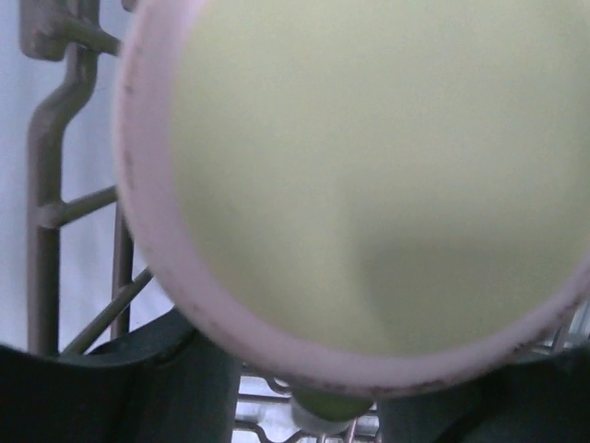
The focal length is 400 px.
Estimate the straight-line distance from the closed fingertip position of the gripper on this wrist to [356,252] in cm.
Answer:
9.4

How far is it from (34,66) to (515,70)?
0.15 meters

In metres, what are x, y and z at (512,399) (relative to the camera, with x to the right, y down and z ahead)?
(0.028, 0.023, 0.050)

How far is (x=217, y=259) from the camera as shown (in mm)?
56

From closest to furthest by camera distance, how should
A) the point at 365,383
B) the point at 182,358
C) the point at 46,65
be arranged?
the point at 365,383, the point at 182,358, the point at 46,65

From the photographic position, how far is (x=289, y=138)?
57 millimetres

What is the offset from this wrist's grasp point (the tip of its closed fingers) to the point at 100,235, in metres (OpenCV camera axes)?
(-0.079, -0.012, 0.008)

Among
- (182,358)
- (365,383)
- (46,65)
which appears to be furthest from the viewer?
(46,65)

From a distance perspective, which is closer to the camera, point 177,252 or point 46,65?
point 177,252

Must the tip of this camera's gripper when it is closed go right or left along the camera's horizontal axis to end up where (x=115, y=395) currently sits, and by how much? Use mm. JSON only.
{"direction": "left", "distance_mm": 28}

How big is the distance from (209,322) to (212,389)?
0.07 meters

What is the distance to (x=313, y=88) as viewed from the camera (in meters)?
0.06

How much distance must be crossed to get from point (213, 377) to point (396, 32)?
0.316 ft

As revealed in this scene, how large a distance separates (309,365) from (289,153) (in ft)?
0.10

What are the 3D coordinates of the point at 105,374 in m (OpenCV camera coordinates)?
(-0.026, 0.021, 0.054)

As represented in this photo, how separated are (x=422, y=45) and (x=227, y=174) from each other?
0.03 metres

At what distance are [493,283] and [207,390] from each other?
0.08 metres

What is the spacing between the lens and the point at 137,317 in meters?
0.17

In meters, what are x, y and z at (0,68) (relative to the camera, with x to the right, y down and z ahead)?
(-0.103, -0.054, 0.141)

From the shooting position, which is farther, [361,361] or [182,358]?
[182,358]

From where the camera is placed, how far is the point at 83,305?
0.542 ft

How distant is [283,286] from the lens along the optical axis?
0.184 ft

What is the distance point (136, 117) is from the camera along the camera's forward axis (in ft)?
0.18

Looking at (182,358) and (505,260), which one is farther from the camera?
(182,358)

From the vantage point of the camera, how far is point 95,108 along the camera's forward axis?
5.73 inches

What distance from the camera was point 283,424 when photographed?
18.1 cm
